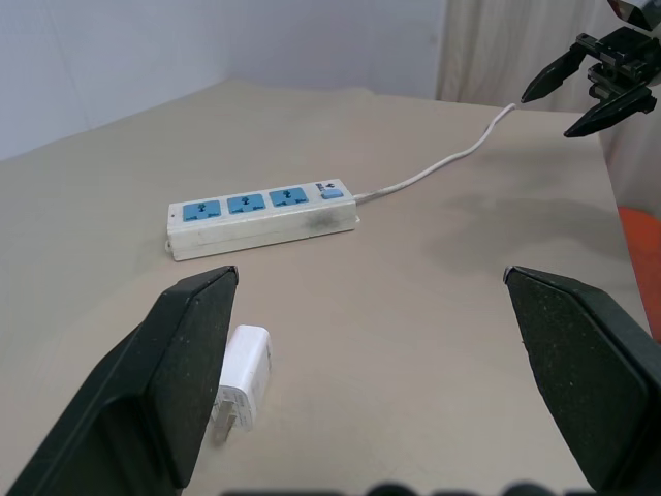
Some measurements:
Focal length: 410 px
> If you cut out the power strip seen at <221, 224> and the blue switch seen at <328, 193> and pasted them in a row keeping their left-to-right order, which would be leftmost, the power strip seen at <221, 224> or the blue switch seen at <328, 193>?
the power strip
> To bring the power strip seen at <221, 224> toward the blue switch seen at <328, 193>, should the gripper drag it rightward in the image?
yes
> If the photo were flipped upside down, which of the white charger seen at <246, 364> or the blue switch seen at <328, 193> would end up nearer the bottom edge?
the blue switch
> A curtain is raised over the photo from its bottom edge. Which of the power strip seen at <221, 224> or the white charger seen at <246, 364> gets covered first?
the white charger
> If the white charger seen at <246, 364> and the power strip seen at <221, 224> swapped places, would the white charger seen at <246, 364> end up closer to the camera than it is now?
no
